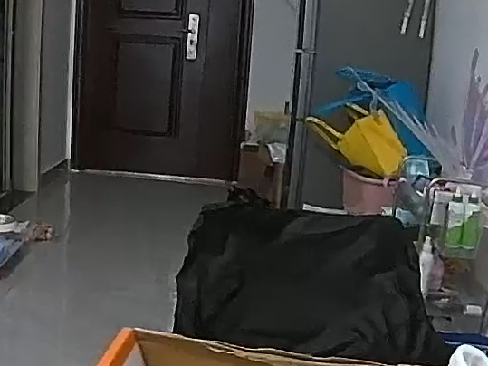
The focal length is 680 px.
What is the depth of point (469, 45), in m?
2.066
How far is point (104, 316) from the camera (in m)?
2.399
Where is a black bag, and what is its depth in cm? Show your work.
Location: (312, 284)
Edges: (185, 258), (423, 300)
Apparent span = √((423 − 185)² + (300 − 258)²) = 242 px
Actual span ≈ 48.8 cm
Distance = focal length × actual span / apparent span = 680 × 48.8 / 242 = 137.1 cm
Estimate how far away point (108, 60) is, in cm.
439.0
